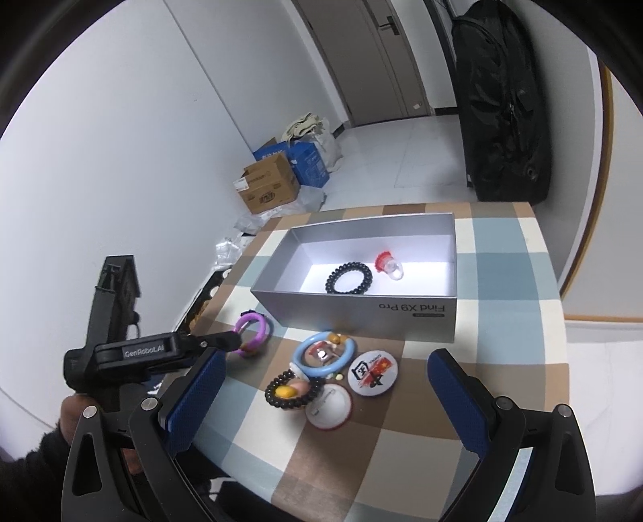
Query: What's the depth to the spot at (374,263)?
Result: 277 mm.
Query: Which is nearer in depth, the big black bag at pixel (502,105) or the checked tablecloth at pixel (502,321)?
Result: The checked tablecloth.
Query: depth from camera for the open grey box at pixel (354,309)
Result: 190 mm.
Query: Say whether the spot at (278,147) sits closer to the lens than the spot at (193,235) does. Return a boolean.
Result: False
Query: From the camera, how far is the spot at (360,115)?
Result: 2119 mm.
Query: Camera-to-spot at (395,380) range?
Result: 182 mm.
